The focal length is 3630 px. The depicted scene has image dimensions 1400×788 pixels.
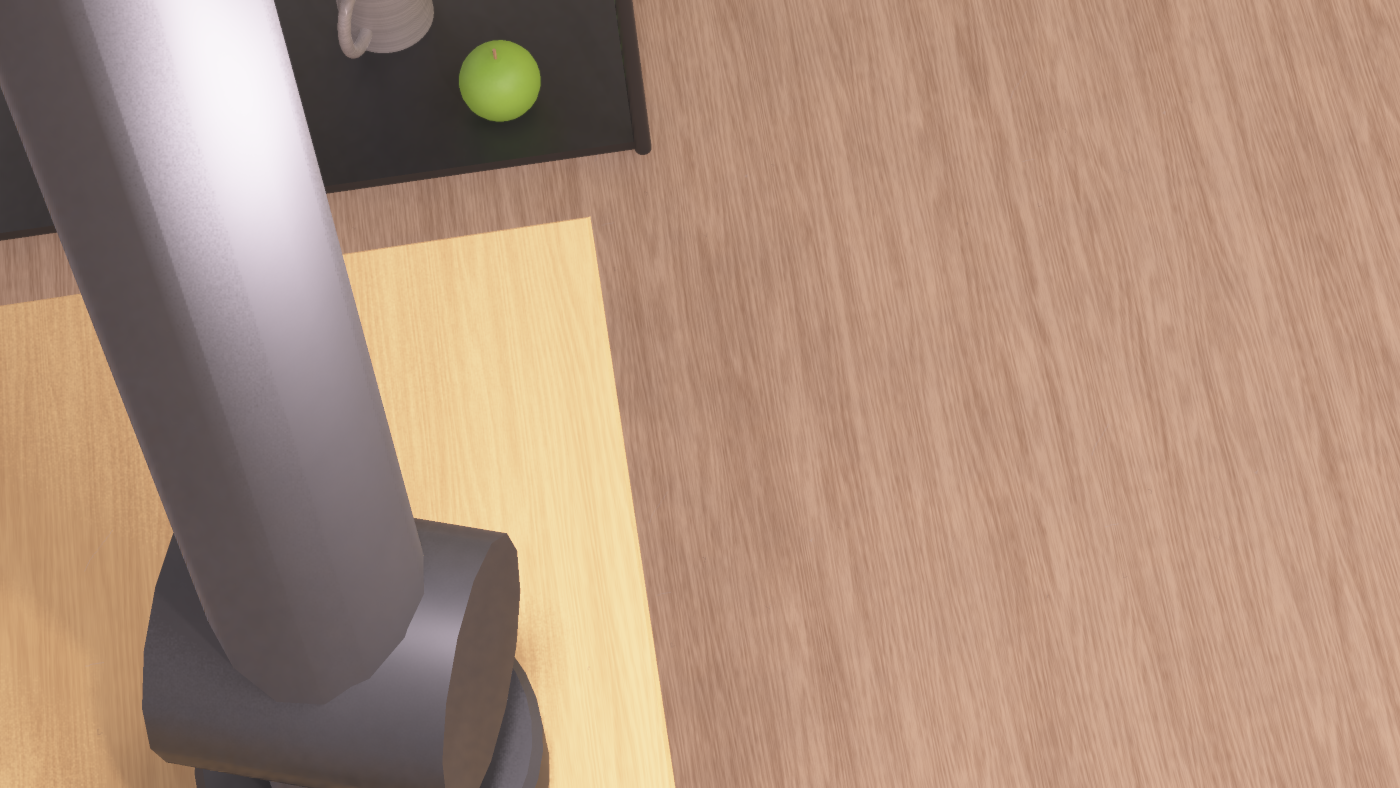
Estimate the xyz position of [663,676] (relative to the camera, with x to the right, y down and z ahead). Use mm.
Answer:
(-25, 193, 2481)

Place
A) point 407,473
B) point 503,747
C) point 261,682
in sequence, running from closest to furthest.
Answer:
1. point 261,682
2. point 503,747
3. point 407,473

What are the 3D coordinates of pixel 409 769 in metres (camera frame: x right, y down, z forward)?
(-0.108, 0.140, 1.349)

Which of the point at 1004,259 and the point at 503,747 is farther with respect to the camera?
the point at 1004,259

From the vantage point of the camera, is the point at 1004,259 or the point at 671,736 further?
the point at 1004,259

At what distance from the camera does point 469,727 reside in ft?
4.517

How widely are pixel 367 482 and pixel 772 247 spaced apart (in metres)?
1.430

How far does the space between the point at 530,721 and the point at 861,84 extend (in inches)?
52.42

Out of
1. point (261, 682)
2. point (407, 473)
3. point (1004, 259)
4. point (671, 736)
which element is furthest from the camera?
point (1004, 259)

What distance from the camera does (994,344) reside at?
2.604 m

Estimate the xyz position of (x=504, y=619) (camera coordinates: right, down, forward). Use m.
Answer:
(-0.076, 0.088, 1.408)

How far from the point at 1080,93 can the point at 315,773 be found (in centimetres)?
146.5

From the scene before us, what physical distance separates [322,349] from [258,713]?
0.755ft

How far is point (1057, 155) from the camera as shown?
268.7cm

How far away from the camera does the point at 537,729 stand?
1.467 metres

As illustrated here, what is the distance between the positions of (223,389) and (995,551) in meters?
1.412

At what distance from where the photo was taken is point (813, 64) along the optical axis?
9.009 feet

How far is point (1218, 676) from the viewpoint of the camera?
2.454 meters

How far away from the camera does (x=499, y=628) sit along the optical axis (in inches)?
55.19

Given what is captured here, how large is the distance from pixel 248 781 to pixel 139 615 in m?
0.118

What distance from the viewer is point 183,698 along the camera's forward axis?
53.35 inches

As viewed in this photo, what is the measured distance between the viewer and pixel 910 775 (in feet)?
7.974

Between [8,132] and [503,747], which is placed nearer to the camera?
[503,747]
